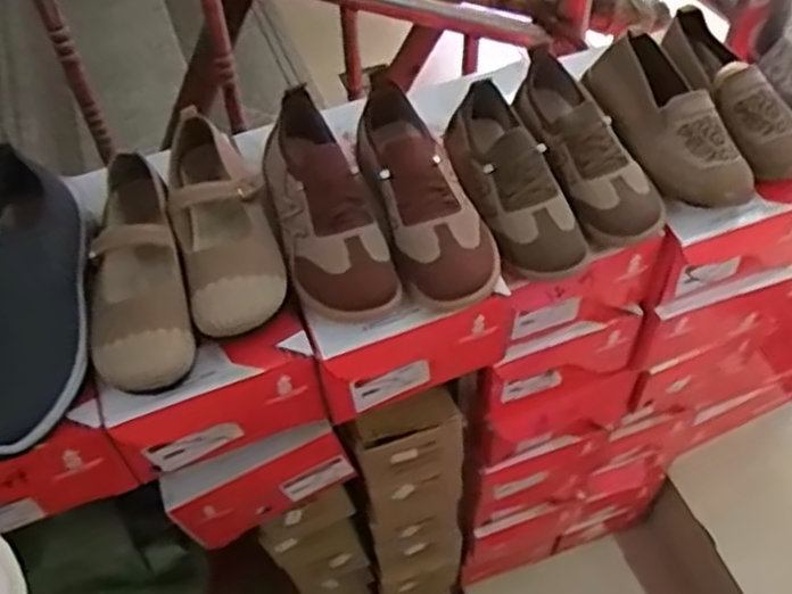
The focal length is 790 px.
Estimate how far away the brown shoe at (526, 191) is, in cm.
79.0
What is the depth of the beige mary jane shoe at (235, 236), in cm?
73.8
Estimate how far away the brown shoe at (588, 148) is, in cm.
80.8
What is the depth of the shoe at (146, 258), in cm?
71.8
